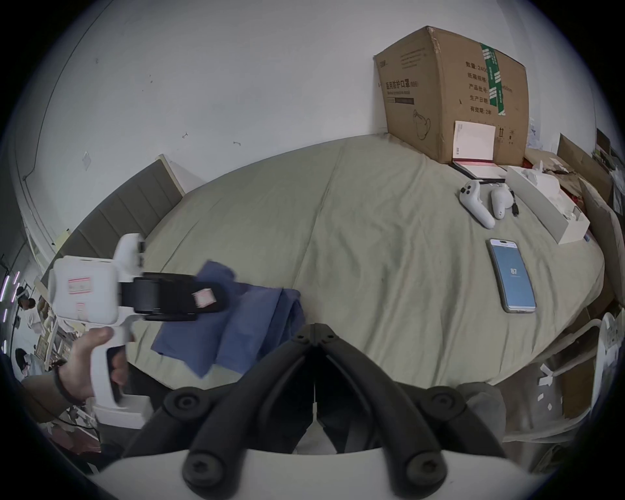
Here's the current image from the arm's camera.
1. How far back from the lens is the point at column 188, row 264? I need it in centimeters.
The camera is 42.0 cm from the point at column 188, row 264.
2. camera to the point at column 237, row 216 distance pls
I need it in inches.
About 20.8 in from the camera.
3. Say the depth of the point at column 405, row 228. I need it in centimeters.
Looks like 31.7 cm.
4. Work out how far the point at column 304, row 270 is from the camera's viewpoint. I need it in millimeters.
Estimated at 307 mm.
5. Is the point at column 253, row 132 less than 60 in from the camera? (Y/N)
Y
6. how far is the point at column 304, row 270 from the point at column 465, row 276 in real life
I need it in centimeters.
approx 26.3 cm
